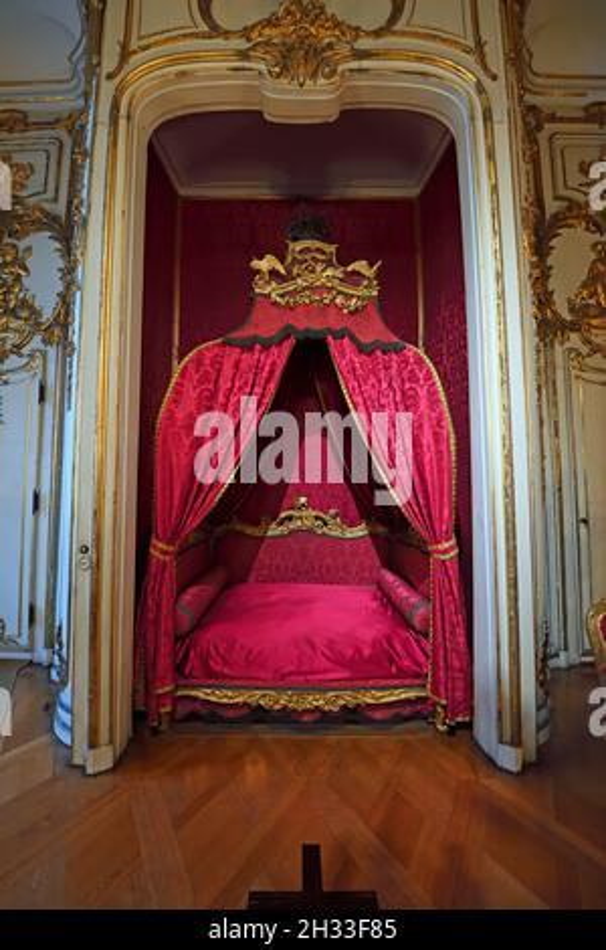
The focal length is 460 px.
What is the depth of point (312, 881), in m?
1.14
